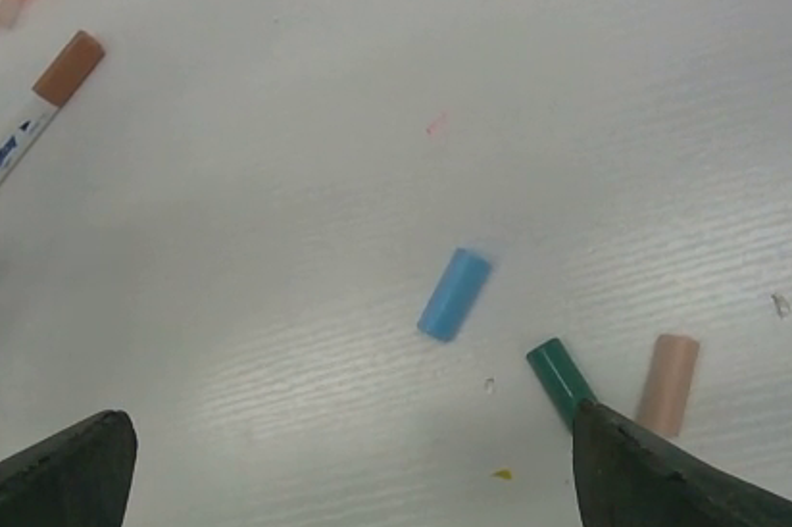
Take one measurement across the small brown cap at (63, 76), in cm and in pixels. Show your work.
Physical span ≈ 3.1 cm
Edge pixels: (45, 99), (94, 39)
Span in the image = √((94 − 45)² + (99 − 39)²) = 77 px
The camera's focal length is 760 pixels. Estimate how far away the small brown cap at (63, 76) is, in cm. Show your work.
Depth = focal length × physical span ÷ span in the image = 760 × 3.1 ÷ 77 = 30.6 cm
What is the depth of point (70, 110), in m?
0.30
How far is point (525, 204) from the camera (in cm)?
25.1
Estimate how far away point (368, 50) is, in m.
0.27
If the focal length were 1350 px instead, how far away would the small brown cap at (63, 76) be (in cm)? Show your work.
Depth = focal length × physical span ÷ span in the image = 1350 × 3.1 ÷ 77 = 54.4 cm
